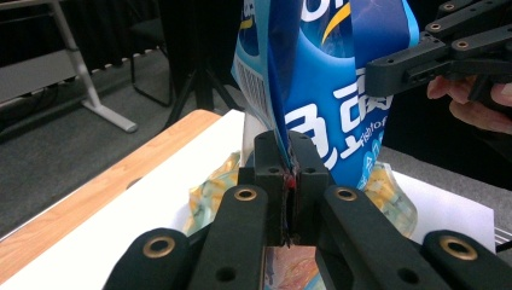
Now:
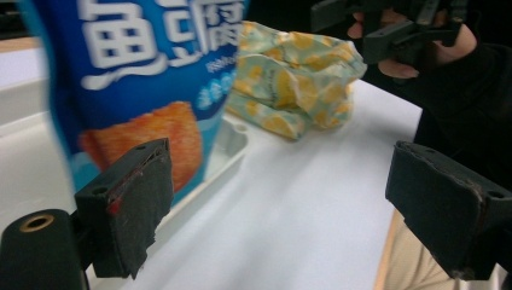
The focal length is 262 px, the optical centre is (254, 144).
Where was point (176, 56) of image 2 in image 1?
moved
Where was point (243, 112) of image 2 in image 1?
out of view
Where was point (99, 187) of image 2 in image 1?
on the gripper
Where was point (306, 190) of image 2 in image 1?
out of view
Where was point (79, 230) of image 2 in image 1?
on the gripper
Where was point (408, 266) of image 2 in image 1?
out of view
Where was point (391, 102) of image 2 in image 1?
[450, 208]
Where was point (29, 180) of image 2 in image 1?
out of view
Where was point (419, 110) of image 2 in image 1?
[491, 214]
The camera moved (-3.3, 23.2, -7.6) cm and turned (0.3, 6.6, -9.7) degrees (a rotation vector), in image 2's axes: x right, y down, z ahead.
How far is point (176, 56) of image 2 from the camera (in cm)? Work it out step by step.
In image 1: it moved, so can't triangulate
Depth ≈ 14.9 cm
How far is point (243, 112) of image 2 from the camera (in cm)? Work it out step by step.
In image 1: out of view, so can't triangulate
Depth ≈ 33.6 cm
